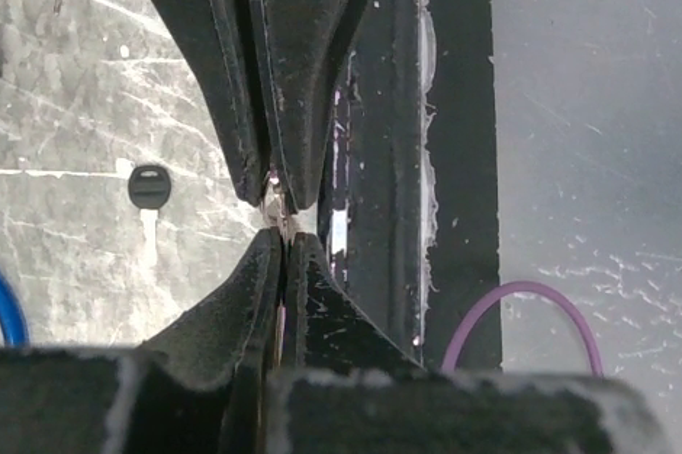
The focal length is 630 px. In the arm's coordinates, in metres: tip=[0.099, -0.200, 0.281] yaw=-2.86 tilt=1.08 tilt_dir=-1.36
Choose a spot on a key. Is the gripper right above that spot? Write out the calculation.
Key: at (147, 182)
Where the gripper would land: (258, 273)
Offset right in the picture ≈ -0.075 m
Offset up in the picture ≈ 0.058 m
Picture right, in the arm's axes = (cos(yaw), sin(yaw)) = (cos(-2.86), sin(-2.86)) = (-0.961, -0.278)
Picture up, in the arm's axes = (-sin(yaw), cos(yaw)) = (0.278, -0.961)
Move = offset right · picture right + offset up · picture up = -0.075 · (-0.961, -0.278) + 0.058 · (0.278, -0.961) = (0.088, -0.035) m
Goal = tip + move = (0.099, -0.200) + (0.088, -0.035) = (0.187, -0.235) m
Distance to move = √(0.088² + (-0.035)²) = 0.095 m
Lined up (within 0.02 m)? 0.095 ≥ 0.02, so no
